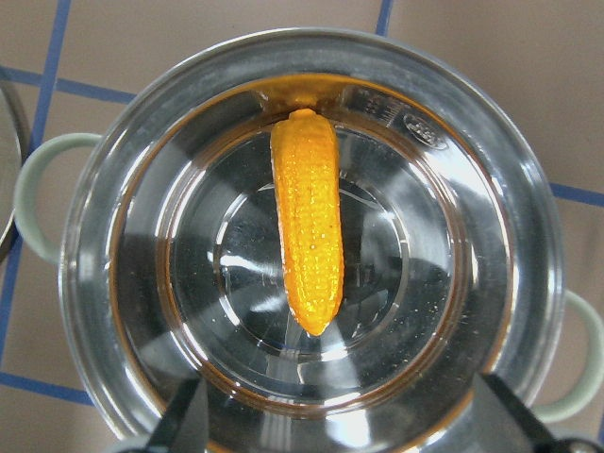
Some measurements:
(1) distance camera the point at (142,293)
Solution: Looks like 243mm.
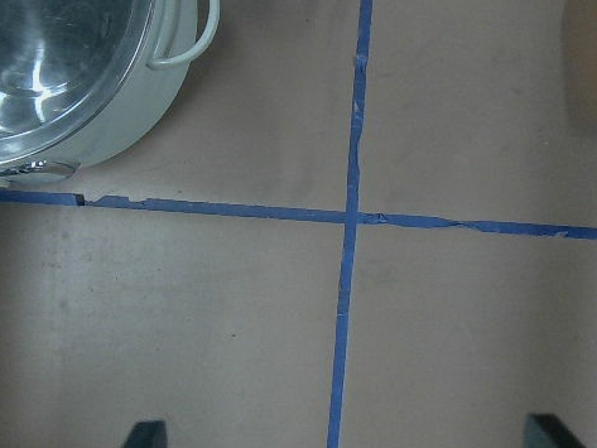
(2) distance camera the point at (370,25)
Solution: Looks like 478mm.
